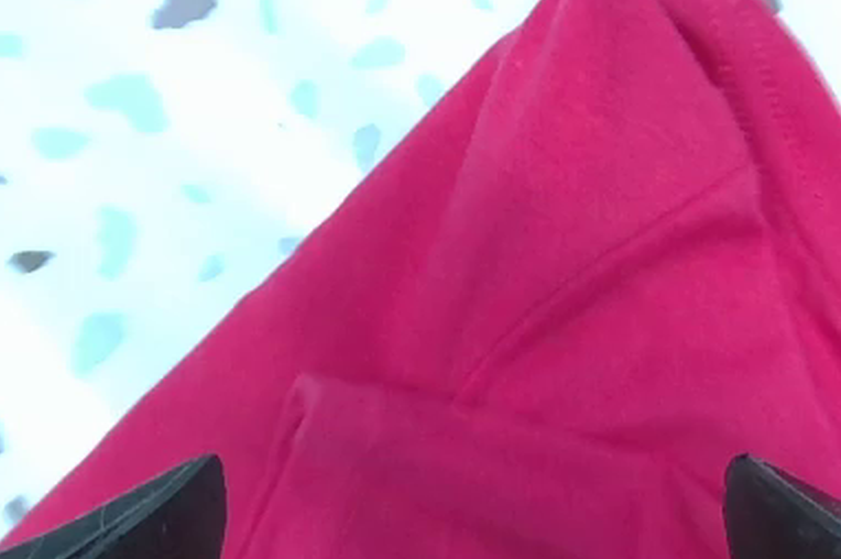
To get my fingers lined up with the pink-red t-shirt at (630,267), which way and how far do I move sideways? Tell me briefly.
3.8 cm to the right, more or less.
Guess how far the pink-red t-shirt is from the lens. Answer in a sentence.
It's 21.0 cm away.
